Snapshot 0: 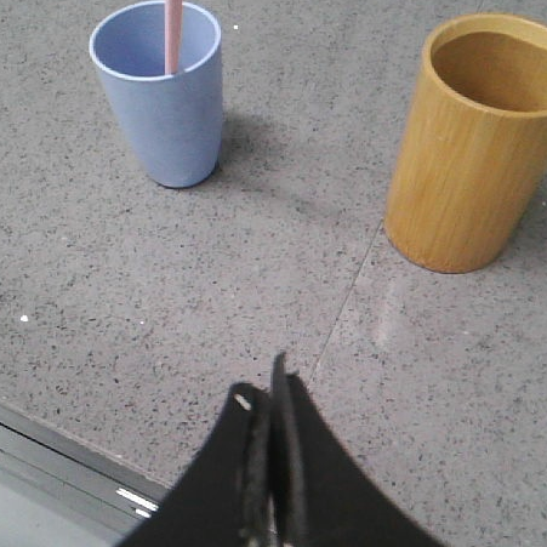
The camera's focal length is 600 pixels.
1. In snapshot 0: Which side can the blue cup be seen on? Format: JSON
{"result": "left"}
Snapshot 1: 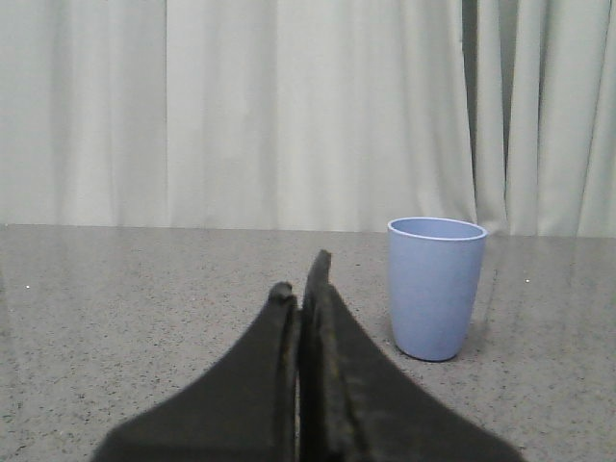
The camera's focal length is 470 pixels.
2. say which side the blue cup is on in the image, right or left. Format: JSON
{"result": "right"}
